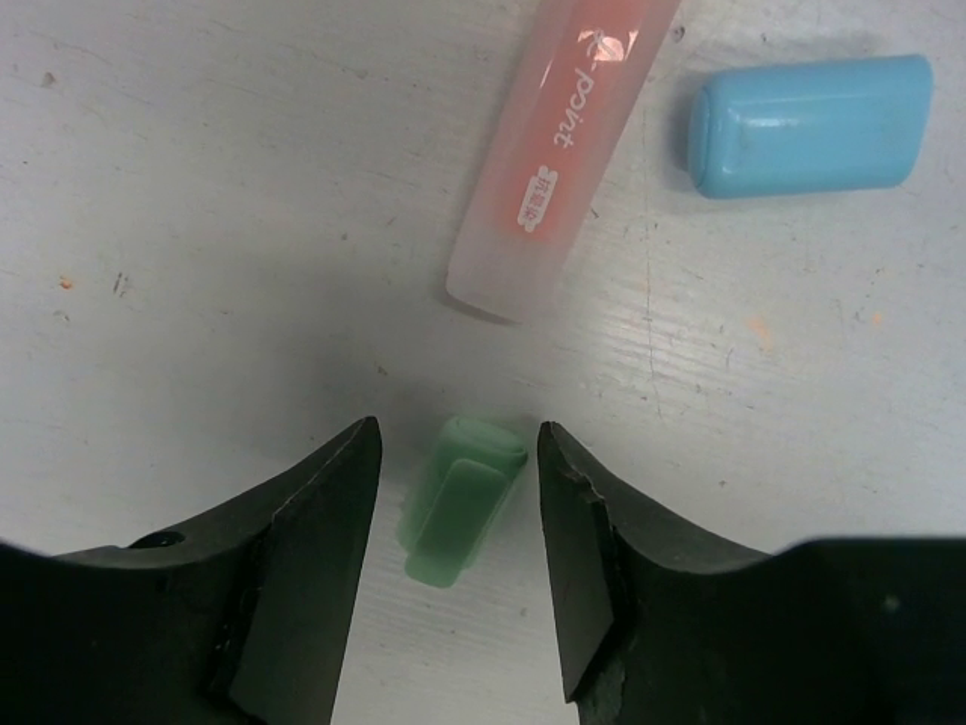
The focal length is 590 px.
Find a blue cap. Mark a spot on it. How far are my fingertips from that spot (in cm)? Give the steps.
Where the fingertips would meet: at (458, 437), depth ≈ 14.9 cm
Blue cap: at (812, 127), depth ≈ 10.8 cm
Forward = object depth - fingertip depth = 10.8 - 14.9 = -4.1 cm
Right of the fingertips ≈ 6.7 cm
Down from the fingertips ≈ -6.2 cm
Straight-line distance = sqrt(forward^2 + right^2 + down^2) = sqrt((-4.1)^2 + 6.7^2 + (-6.2)^2) = 10.0 cm
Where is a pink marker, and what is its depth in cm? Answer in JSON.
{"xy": [592, 49], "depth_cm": 10.8}
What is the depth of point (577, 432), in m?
0.16
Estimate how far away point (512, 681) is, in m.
0.20
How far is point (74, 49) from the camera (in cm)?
12.2
